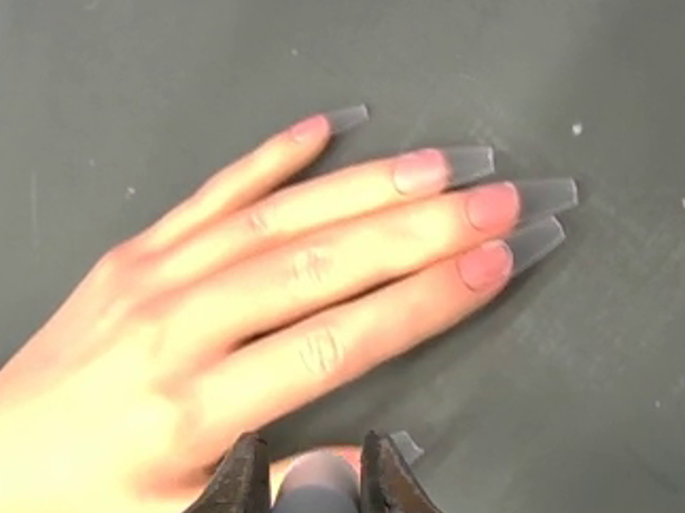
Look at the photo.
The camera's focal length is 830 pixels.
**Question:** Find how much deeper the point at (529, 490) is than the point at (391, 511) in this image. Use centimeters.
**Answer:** 7.8 cm.

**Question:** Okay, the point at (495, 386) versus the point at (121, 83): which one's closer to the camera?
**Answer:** The point at (495, 386).

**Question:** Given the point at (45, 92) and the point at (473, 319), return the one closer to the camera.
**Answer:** The point at (473, 319).

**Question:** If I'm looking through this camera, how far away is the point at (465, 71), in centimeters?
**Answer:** 19.8 cm.

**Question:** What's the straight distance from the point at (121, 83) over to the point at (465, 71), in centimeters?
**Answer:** 12.1 cm.

